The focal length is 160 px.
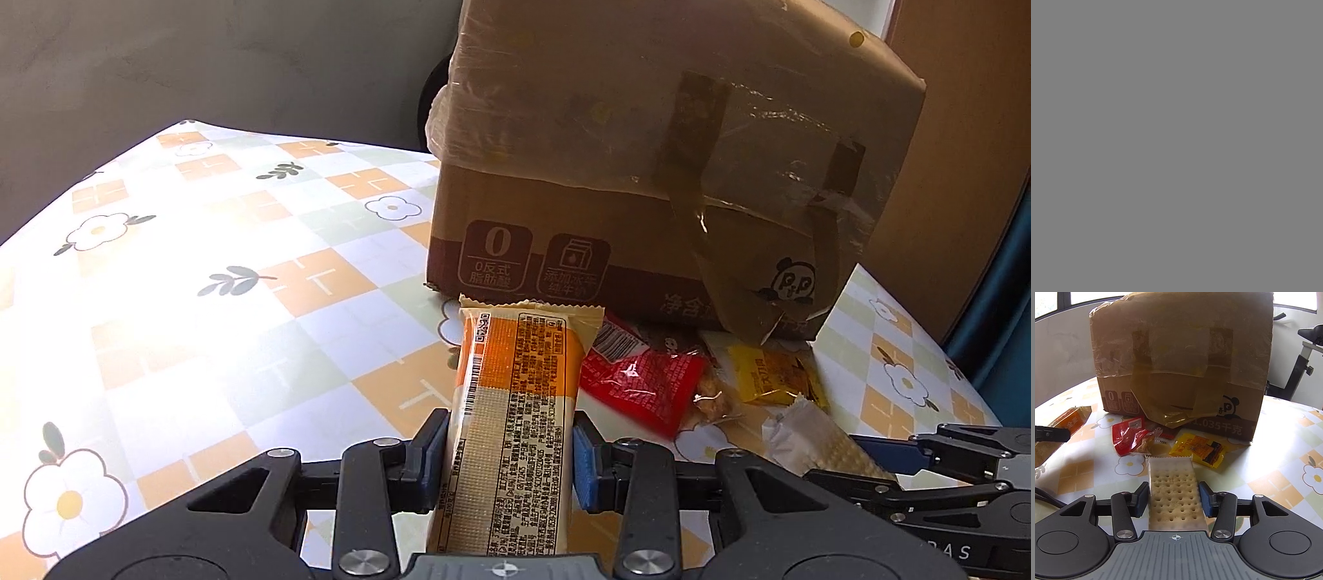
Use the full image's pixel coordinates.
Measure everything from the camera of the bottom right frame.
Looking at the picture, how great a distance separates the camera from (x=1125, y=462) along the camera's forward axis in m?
0.194

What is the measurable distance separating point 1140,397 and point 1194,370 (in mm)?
73

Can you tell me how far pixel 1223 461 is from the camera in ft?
0.630

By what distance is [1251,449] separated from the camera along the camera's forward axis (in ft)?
0.700

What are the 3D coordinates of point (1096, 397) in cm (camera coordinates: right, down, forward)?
(-21.3, -10.5, 38.8)

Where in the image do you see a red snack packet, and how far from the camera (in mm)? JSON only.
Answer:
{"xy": [1127, 437], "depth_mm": 224}

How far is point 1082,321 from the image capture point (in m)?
0.737

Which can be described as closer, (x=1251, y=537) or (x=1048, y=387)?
(x=1251, y=537)

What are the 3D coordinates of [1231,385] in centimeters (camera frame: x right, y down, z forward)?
(6.2, -6.0, 18.3)

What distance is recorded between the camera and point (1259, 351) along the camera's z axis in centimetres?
14.9

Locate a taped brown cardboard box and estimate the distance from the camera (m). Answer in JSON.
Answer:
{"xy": [1182, 358], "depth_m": 0.186}

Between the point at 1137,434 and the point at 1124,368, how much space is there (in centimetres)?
10.3

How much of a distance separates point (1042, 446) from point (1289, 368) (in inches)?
48.29

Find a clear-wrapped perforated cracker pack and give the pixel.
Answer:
(1174,491)

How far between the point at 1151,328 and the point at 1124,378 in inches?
3.66

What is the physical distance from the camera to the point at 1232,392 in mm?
187

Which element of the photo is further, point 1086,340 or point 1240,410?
point 1086,340

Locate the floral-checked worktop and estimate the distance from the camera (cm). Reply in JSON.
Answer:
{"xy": [1293, 458], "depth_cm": 20.2}

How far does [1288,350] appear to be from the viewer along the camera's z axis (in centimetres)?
80.3

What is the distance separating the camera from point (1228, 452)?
206 millimetres

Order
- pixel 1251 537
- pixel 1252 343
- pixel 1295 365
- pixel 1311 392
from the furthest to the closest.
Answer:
pixel 1311 392, pixel 1295 365, pixel 1252 343, pixel 1251 537
